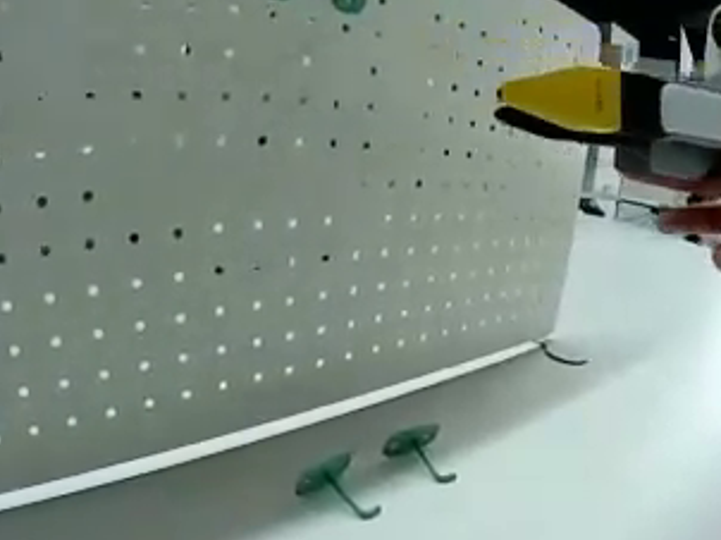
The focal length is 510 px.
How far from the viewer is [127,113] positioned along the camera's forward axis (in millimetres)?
239

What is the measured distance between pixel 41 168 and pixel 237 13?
135mm

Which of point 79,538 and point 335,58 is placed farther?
point 335,58

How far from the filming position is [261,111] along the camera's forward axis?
0.28m

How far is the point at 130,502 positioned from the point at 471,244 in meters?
0.33

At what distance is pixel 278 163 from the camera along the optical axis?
30.2cm

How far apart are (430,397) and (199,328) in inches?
8.49

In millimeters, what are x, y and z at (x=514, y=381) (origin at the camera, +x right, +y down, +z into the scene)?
(148, 105, 461)

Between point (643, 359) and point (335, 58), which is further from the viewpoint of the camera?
point (643, 359)

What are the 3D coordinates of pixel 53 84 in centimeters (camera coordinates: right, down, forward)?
(-15.5, -9.9, 21.0)

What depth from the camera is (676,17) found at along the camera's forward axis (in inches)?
147.57

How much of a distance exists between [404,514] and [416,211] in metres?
0.22

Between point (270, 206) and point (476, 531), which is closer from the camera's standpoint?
point (476, 531)

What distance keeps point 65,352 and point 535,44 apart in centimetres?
43.9

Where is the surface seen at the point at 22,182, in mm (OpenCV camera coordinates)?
(-172, -50, 214)

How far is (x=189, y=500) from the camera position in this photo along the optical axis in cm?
27.6

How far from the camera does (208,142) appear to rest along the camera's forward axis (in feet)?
0.89

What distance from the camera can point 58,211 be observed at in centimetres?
23.0

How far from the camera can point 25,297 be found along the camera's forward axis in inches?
8.97

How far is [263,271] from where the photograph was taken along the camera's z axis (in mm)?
316

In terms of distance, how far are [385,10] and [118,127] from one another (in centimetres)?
18.9

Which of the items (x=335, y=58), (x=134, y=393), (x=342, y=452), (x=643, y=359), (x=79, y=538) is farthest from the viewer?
(x=643, y=359)

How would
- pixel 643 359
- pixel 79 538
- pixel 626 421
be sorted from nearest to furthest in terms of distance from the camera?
pixel 79 538, pixel 626 421, pixel 643 359
